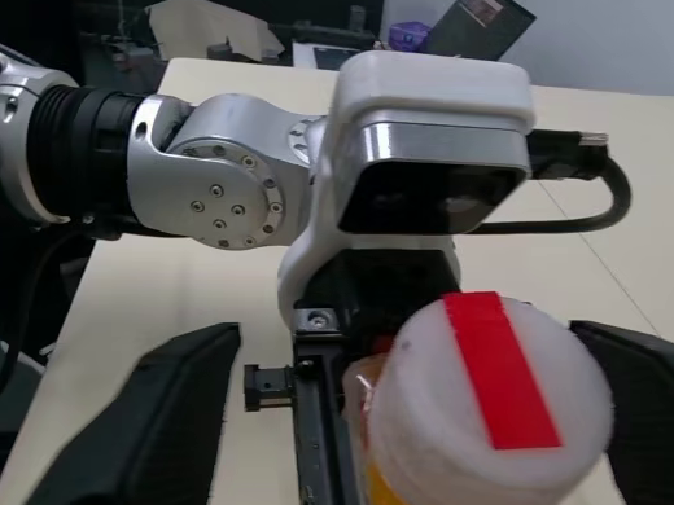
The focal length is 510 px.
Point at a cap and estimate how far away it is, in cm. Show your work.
Location: (484, 413)
Edge pixels: (386, 365), (591, 467)
Size in the image = √((591 - 386)² + (467 - 365)²) = 229 px
True size ≈ 3.4 cm
Depth = focal length · true size / size in the image = 510 · 3.4 / 229 = 7.6 cm
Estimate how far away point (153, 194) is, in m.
0.207
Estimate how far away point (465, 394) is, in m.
0.076
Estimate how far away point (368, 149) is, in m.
0.106
